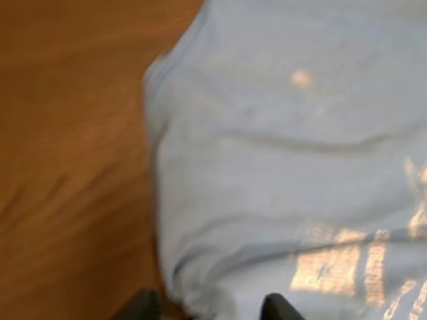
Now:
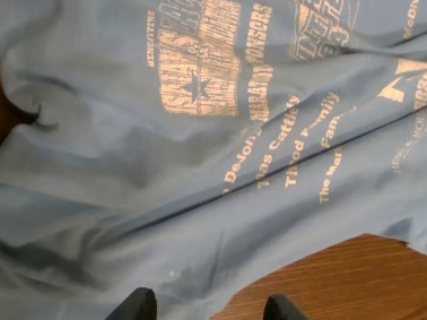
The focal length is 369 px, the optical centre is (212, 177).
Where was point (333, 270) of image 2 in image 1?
out of view
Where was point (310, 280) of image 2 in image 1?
out of view
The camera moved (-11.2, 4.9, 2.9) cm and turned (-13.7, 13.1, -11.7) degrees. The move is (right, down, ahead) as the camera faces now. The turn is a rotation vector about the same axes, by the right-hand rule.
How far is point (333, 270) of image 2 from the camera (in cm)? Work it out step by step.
Same point in image 1: out of view, so can't triangulate
Depth ~ 29.3 cm
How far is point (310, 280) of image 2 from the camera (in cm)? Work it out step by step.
Same point in image 1: out of view, so can't triangulate
Depth ~ 28.8 cm
